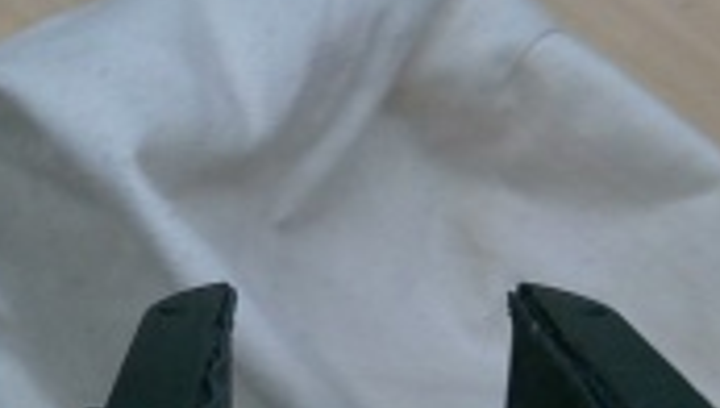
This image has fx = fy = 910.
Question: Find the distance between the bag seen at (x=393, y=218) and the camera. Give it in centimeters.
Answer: approximately 25.3 centimetres

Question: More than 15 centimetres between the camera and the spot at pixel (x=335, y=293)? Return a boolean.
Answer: true

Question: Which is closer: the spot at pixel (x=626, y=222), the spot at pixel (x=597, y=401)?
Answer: the spot at pixel (x=597, y=401)

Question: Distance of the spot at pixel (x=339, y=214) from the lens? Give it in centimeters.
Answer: approximately 24.6 centimetres

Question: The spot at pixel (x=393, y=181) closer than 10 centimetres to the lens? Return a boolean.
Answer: false

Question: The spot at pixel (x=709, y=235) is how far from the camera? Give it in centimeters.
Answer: approximately 24.9 centimetres

